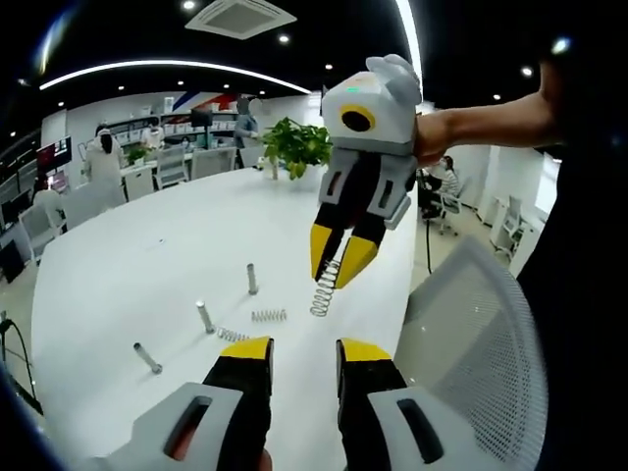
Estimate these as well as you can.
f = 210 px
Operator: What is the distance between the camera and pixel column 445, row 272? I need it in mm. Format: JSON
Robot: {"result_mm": 304}
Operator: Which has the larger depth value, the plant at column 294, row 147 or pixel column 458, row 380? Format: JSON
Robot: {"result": "plant at column 294, row 147"}
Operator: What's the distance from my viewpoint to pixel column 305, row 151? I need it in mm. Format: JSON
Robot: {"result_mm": 800}
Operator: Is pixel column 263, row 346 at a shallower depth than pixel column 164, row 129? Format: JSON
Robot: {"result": true}
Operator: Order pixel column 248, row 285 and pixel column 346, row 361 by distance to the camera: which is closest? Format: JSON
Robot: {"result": "pixel column 346, row 361"}
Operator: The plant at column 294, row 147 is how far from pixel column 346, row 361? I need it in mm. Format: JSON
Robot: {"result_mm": 846}
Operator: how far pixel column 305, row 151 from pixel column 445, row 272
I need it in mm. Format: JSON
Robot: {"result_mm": 706}
